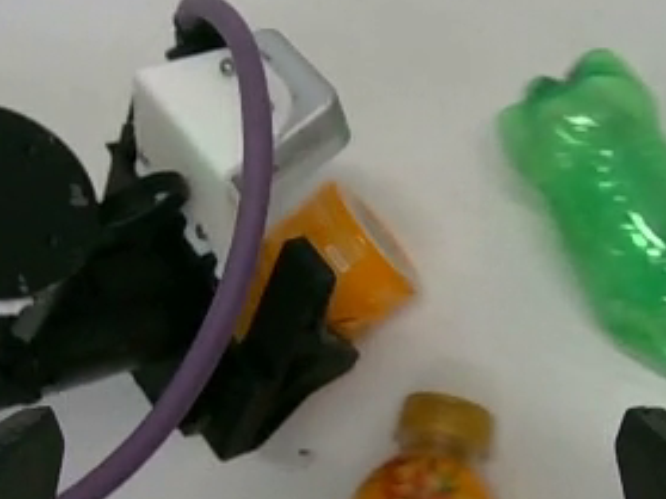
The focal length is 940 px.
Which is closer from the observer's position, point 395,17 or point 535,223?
point 535,223

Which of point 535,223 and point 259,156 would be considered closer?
point 259,156

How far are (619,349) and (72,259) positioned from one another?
25.2cm

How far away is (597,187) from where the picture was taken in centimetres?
36.5

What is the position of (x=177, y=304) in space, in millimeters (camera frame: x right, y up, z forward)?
(-53, -19, 320)

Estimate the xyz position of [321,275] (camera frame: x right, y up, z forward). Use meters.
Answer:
(-0.004, -0.009, 0.313)

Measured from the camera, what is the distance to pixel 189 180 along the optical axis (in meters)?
0.290

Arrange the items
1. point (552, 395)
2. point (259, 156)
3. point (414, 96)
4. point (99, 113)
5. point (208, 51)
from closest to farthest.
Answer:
point (259, 156), point (208, 51), point (552, 395), point (414, 96), point (99, 113)

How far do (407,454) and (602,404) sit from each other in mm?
88

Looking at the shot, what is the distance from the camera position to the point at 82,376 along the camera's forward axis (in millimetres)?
309

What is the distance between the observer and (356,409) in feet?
1.421

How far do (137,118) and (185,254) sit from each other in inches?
1.93

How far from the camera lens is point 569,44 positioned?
0.437 metres

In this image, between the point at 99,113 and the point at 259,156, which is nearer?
the point at 259,156

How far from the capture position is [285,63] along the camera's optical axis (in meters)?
0.282

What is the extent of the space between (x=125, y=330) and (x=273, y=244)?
90 millimetres

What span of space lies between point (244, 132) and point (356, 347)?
19.4 cm

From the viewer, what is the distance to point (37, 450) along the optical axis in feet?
0.460

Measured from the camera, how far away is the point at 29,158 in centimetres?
23.6

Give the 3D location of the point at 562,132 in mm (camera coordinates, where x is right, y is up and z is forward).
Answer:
(90, 46, 371)

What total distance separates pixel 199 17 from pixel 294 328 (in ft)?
0.353

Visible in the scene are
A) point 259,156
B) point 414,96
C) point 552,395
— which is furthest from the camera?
point 414,96

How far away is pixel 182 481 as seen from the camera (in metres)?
0.457
